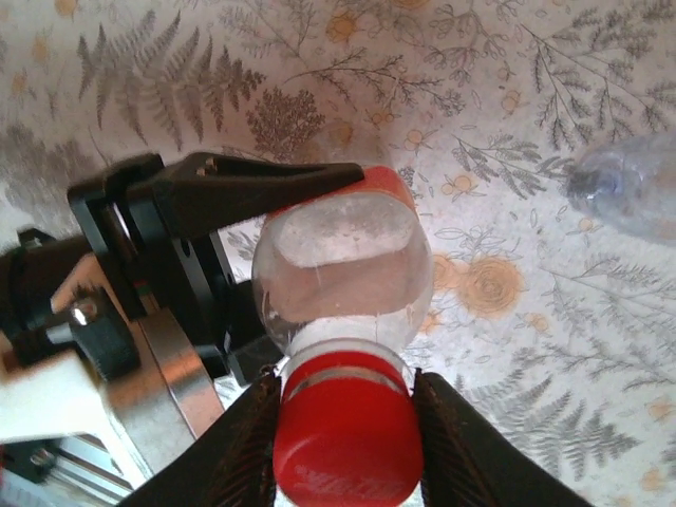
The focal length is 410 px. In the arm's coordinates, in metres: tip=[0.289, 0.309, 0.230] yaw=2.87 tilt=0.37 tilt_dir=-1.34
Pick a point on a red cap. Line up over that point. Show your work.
Red cap: at (349, 438)
Spot straight below the gripper: (348, 395)
Error right in the picture ≈ 0.004 m
Error up in the picture ≈ 0.001 m
Picture right, in the arm's axes = (cos(yaw), sin(yaw)) = (cos(2.87), sin(2.87)) = (-0.963, 0.268)
Picture up, in the arm's axes = (-sin(yaw), cos(yaw)) = (-0.268, -0.963)
Move = error right × picture right + error up × picture up = 0.004 × (-0.963, 0.268) + 0.001 × (-0.268, -0.963) = (-0.004, 0.000) m
Target = tip + move = (0.289, 0.309) + (-0.004, 0.000) = (0.285, 0.309) m
Distance to move = √((-0.004)² + 0.000²) = 0.004 m
Lined up before the move (within 0.02 m)? 0.004 < 0.02, so yes
